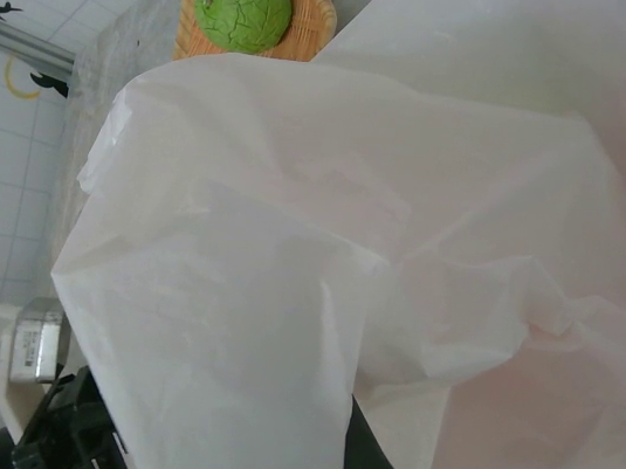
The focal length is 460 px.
camera to the spot at (536,209) distance pls
The depth is 191mm.

Checking: how far is the spot at (518,13) from the spot at (390,56)?
About 59mm apart.

In terms of distance to the camera, which is greater: the spot at (545,290) or the spot at (105,445)?
The spot at (105,445) is the more distant one.

Of the two, the spot at (23,104) and the spot at (390,56), which one is farther back?
That's the spot at (23,104).

Say the depth of the spot at (516,242).
Somewhere near 189mm.

